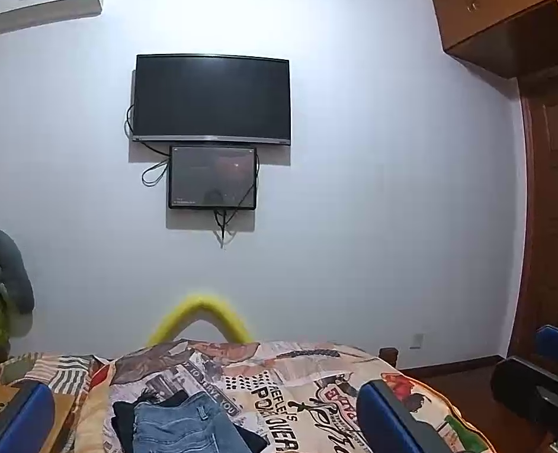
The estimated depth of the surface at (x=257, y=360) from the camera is 0.93 meters.
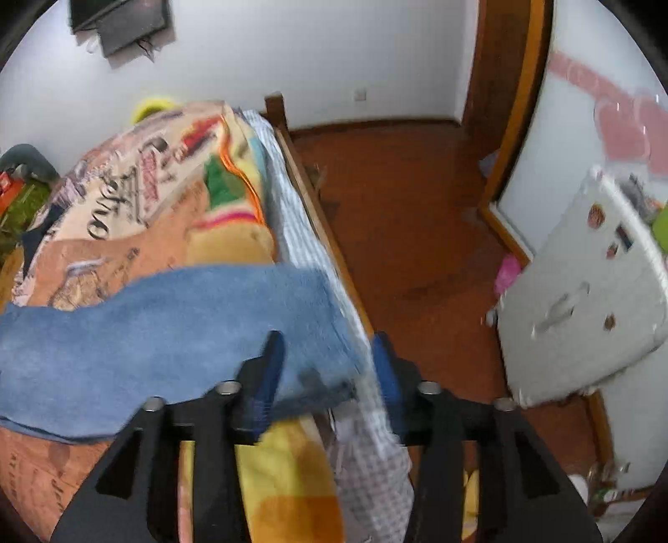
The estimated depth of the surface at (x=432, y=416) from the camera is 0.06 meters.
